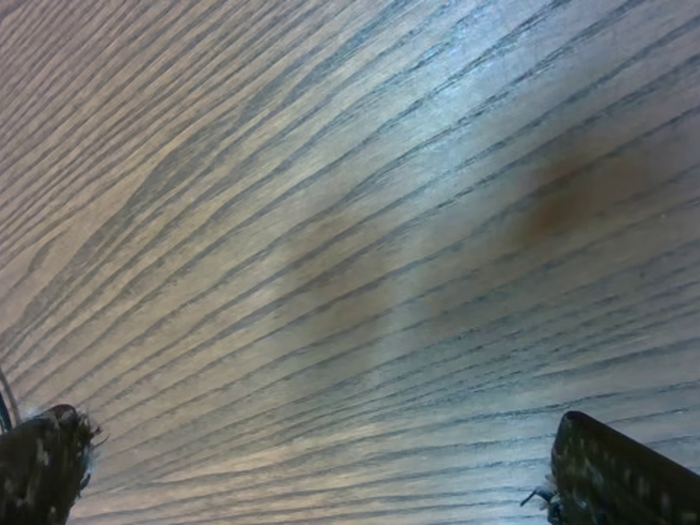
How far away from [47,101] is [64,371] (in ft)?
0.410

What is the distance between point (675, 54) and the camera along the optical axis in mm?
119

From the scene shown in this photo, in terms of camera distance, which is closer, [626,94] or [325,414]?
[626,94]

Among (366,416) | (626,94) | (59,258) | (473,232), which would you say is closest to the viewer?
(626,94)

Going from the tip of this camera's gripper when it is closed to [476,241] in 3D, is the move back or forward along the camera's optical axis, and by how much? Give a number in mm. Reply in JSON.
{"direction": "forward", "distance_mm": 50}

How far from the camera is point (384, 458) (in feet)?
0.575

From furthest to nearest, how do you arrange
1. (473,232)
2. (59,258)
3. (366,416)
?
(59,258)
(366,416)
(473,232)

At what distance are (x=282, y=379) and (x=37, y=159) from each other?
140 millimetres

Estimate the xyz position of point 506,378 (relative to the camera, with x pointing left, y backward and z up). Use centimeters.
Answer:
(-5.0, -15.3, -3.7)

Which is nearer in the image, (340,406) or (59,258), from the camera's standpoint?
(340,406)

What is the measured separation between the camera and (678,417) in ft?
0.457

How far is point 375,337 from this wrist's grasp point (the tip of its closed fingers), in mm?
71

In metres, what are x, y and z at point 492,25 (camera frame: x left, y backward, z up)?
(-0.038, -0.129, 0.064)

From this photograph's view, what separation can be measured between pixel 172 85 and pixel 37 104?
0.069 m

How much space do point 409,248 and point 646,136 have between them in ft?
0.229

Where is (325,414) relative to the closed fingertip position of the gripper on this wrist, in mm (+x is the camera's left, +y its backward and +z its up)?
(4, -84, -23)

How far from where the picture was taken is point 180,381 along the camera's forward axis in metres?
0.199

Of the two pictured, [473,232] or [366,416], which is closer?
[473,232]

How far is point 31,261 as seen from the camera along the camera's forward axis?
211mm

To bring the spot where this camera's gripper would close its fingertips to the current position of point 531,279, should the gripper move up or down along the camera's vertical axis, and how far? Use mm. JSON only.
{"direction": "up", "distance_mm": 30}

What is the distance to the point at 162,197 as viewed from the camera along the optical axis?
178mm

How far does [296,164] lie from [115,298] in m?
0.105

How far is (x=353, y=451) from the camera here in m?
0.179

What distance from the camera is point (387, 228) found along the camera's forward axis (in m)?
0.153

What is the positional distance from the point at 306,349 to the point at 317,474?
5.4 centimetres

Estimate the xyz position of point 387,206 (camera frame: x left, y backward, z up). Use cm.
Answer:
(-1.2, -15.1, 1.8)

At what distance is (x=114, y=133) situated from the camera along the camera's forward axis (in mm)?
178
